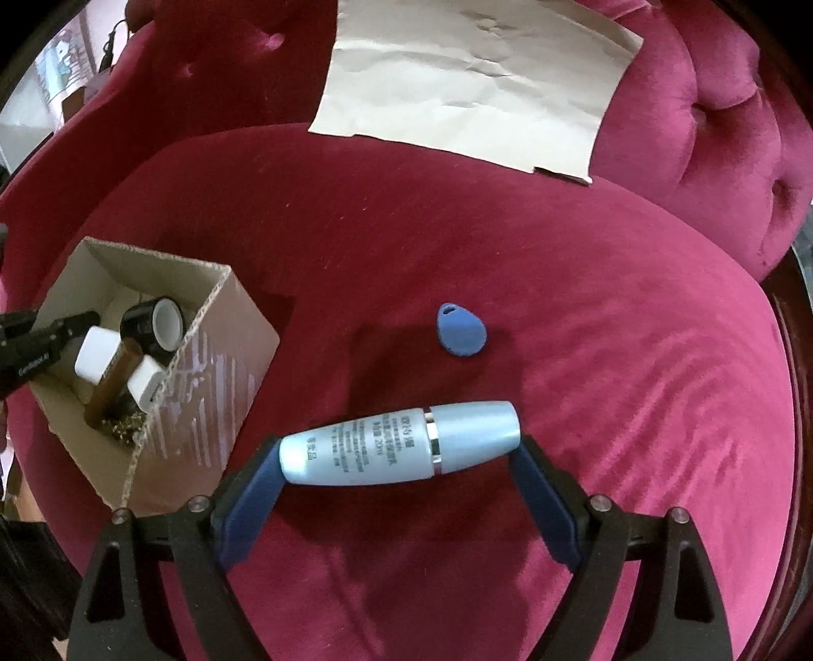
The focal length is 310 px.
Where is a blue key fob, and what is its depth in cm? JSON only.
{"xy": [461, 336], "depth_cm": 17.1}
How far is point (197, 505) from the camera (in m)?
0.066
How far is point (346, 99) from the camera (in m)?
0.264
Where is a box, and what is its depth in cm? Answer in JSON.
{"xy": [204, 387], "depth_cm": 11.8}
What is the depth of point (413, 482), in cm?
14.5
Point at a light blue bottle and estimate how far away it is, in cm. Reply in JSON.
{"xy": [402, 450], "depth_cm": 9.9}
